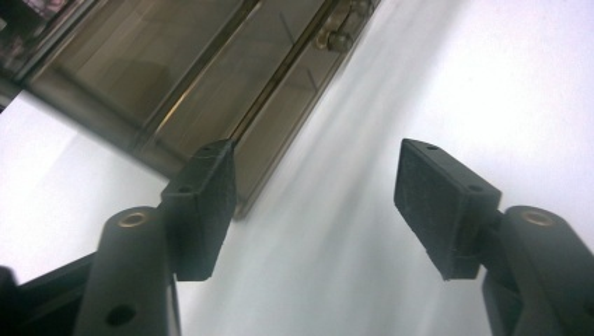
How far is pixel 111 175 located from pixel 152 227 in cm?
16.3

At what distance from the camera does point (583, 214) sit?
10.7cm

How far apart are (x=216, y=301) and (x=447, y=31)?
0.180 metres

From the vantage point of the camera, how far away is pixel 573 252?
60 mm

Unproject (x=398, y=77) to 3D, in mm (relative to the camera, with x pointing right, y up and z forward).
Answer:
(54, 47, 159)

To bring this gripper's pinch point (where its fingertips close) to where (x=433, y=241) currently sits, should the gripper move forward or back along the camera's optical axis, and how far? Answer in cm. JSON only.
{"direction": "back", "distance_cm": 2.6}

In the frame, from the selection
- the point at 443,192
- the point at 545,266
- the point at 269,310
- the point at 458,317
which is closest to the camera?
the point at 545,266

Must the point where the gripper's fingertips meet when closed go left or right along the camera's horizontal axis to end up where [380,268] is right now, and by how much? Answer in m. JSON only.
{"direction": "right", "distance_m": 0.023}

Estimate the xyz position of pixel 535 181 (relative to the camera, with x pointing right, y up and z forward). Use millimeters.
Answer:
(93, -5, 117)

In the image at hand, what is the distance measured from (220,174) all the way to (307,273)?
0.213 ft

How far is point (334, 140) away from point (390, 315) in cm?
8.2

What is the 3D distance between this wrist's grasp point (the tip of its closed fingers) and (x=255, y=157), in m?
0.044

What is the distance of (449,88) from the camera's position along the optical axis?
146mm

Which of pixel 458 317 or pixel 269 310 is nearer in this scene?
pixel 458 317

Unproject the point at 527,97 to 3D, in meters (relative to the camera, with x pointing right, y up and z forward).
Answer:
(0.102, 0.031, 0.132)

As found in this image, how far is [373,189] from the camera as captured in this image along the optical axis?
137mm

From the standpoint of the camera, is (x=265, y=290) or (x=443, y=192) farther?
(x=265, y=290)

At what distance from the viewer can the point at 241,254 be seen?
14.4cm

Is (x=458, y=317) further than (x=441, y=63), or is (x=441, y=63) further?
(x=441, y=63)

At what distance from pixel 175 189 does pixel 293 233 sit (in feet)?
0.247

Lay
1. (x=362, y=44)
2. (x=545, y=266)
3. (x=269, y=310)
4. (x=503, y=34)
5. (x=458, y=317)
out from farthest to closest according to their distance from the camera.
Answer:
(x=362, y=44) → (x=503, y=34) → (x=269, y=310) → (x=458, y=317) → (x=545, y=266)

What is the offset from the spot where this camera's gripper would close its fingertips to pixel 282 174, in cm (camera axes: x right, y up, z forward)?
(-1.8, 0.3, 4.3)

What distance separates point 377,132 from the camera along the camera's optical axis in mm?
149

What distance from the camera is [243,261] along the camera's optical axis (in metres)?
0.143

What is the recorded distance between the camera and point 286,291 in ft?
0.425

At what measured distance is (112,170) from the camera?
203mm
